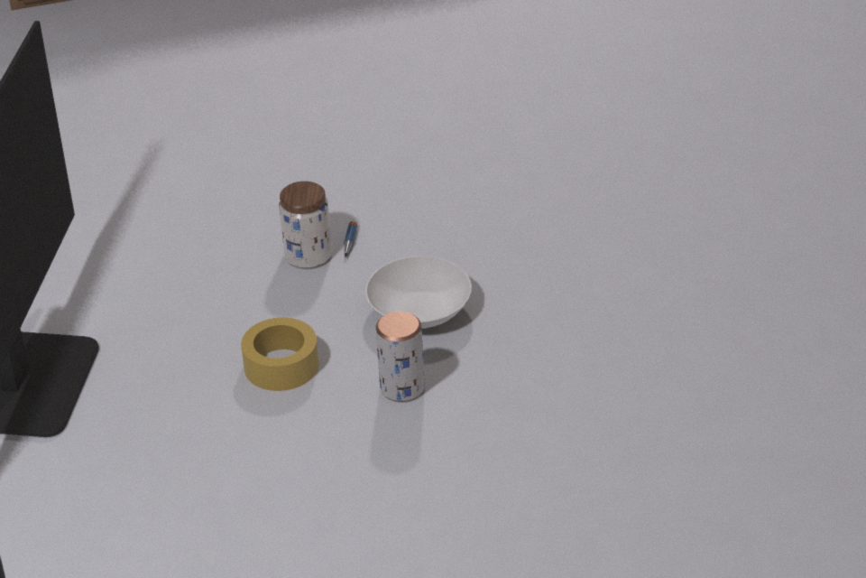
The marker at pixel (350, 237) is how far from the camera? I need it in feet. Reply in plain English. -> From where the picture was taken, the marker at pixel (350, 237) is about 11 feet away.
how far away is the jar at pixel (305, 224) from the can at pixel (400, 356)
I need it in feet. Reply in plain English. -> The Euclidean distance from the can at pixel (400, 356) to the jar at pixel (305, 224) measures 1 foot.
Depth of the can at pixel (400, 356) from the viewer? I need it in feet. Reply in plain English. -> The can at pixel (400, 356) appears at a camera distance of 10 feet.
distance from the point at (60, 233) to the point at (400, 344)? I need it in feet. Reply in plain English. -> A straight line from the point at (60, 233) to the point at (400, 344) would be 2 feet long.
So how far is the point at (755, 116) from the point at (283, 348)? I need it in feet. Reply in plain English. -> The point at (755, 116) and the point at (283, 348) are 3 feet apart.
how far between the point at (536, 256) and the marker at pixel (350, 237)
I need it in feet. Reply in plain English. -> The marker at pixel (350, 237) lies at a distance from the point at (536, 256) of about 1 foot.
